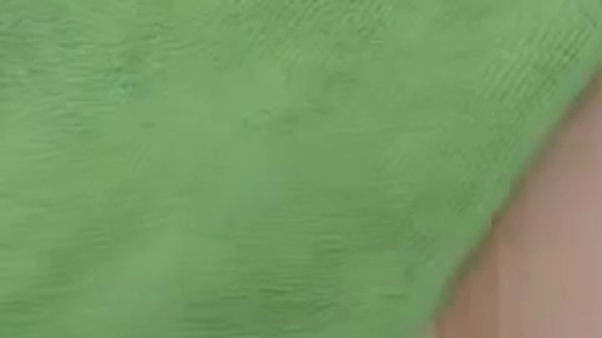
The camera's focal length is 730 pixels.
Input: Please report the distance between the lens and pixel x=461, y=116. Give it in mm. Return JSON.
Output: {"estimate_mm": 190}
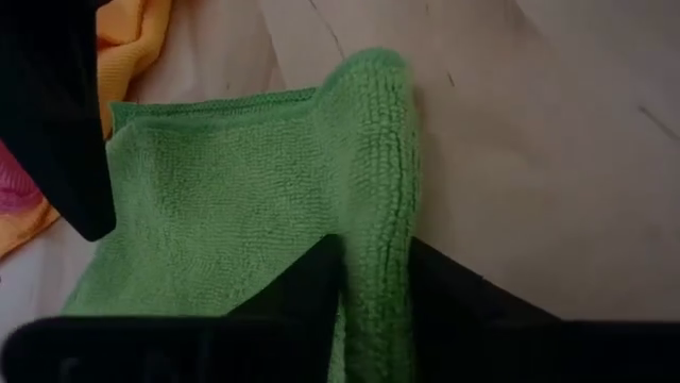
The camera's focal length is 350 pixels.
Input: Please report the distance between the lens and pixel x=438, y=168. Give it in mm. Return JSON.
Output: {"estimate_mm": 104}
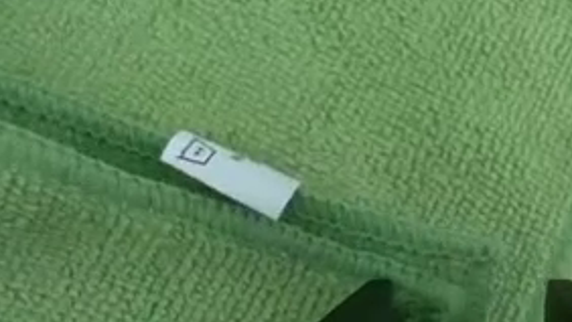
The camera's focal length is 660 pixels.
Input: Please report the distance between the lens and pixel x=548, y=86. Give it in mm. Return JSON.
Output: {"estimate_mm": 128}
